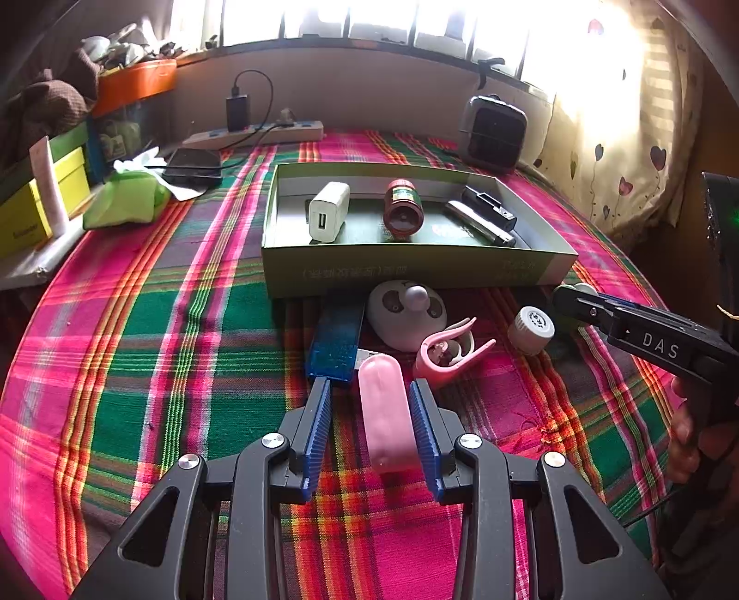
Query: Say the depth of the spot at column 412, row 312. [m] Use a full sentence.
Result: In camera coordinates, the spot at column 412, row 312 has a depth of 0.144m.
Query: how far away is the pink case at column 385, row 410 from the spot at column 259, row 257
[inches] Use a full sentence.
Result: The straight-line distance between the spot at column 259, row 257 and the pink case at column 385, row 410 is 5.5in.
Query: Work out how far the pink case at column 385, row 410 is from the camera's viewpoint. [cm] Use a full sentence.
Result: Relative to the camera, the pink case at column 385, row 410 sits at a depth of 9.8cm.
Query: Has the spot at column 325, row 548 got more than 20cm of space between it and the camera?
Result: no
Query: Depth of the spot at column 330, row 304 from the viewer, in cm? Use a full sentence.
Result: The spot at column 330, row 304 is at a depth of 14.8cm.
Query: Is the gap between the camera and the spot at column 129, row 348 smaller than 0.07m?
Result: no
